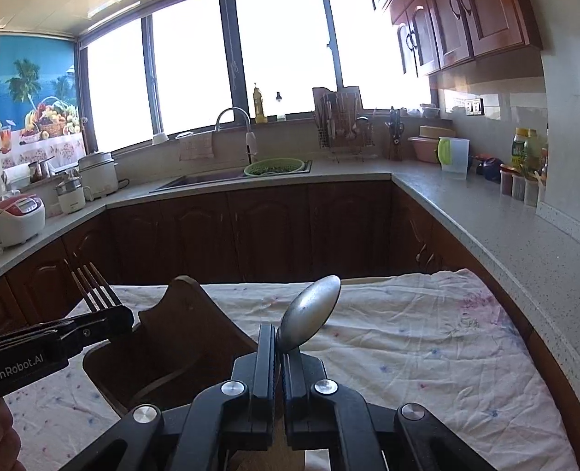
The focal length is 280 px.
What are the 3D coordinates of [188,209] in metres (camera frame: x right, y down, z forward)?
(-0.468, -0.127, 1.253)

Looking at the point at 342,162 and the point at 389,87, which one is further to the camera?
the point at 389,87

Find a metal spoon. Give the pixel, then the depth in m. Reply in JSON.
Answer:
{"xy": [308, 311], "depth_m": 0.105}

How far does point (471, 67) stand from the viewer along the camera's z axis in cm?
79.3

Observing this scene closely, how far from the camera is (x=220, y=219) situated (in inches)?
49.45

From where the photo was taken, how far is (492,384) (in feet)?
0.735

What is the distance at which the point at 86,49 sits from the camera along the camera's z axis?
1.547 meters

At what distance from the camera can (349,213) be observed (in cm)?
118.4

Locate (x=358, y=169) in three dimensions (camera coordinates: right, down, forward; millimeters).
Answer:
(299, -290, 1200)

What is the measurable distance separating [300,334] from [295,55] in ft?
6.315

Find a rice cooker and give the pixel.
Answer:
[16,218]

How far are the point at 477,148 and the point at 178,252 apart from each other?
1622 mm

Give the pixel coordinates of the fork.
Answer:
(92, 286)

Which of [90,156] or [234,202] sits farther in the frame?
[90,156]

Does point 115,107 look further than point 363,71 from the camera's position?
Yes

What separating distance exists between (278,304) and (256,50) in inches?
70.79

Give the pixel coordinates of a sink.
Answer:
[231,177]

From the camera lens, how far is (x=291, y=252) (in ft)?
4.201

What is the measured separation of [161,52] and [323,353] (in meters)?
2.222

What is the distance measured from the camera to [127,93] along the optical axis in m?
1.731

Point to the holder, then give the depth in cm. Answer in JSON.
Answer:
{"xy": [175, 348], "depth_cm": 17.6}

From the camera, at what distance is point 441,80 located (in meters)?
1.368
